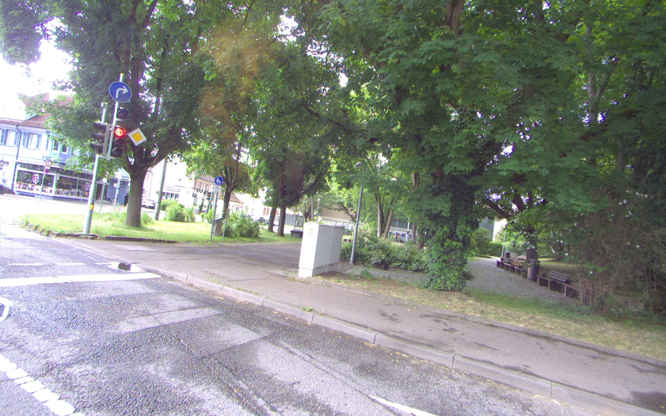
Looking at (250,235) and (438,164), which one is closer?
(438,164)

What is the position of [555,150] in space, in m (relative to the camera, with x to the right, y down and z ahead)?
(4.21, -1.22, 6.53)

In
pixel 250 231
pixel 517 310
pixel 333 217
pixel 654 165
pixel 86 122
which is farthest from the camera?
pixel 333 217

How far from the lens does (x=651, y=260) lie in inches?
306

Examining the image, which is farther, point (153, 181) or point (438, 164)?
point (153, 181)

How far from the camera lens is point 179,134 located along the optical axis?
47.4 feet

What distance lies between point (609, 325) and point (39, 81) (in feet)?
65.8

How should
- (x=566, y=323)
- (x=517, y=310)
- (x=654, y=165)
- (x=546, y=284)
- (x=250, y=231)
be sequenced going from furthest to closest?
(x=250, y=231) → (x=546, y=284) → (x=654, y=165) → (x=517, y=310) → (x=566, y=323)

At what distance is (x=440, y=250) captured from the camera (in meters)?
8.49

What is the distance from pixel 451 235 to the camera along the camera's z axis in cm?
838

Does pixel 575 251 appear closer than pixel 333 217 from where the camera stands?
Yes

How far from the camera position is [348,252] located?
49.0 ft

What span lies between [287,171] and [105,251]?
53.5 feet

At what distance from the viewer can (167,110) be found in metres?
11.7

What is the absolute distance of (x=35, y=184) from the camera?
36.5m

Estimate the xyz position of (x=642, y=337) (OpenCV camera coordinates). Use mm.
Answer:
(5828, 2189, 6482)

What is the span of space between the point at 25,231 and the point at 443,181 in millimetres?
12332

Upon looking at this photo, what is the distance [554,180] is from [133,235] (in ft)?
41.3

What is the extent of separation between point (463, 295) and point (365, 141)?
4.29 m

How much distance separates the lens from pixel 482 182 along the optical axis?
7.06 m

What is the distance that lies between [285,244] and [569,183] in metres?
16.6

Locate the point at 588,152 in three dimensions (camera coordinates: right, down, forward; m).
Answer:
(5.03, -1.25, 6.80)

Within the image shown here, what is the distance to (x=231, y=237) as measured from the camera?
19.1 m
